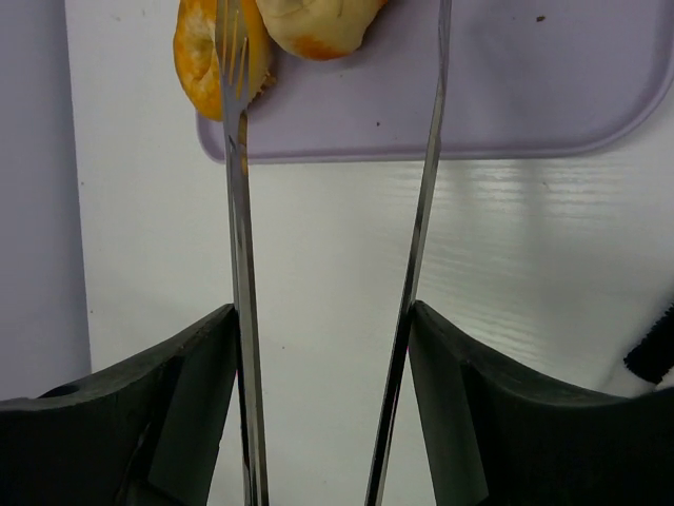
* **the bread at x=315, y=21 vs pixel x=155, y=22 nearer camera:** The bread at x=315, y=21
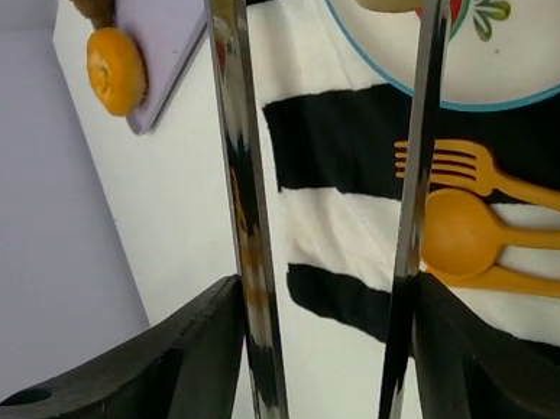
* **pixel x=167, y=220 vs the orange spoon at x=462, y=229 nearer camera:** The orange spoon at x=462, y=229
